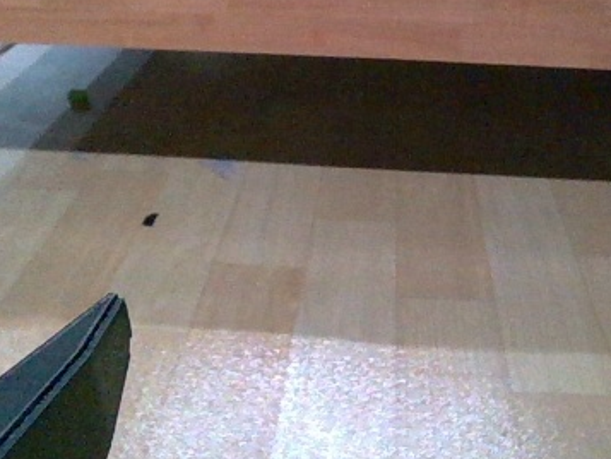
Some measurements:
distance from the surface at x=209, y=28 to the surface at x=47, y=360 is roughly 91.2 centimeters
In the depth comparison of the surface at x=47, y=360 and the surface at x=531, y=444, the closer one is the surface at x=47, y=360.
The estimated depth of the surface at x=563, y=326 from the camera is 86.0 centimeters.
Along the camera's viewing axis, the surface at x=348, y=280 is 94.0 centimeters out.
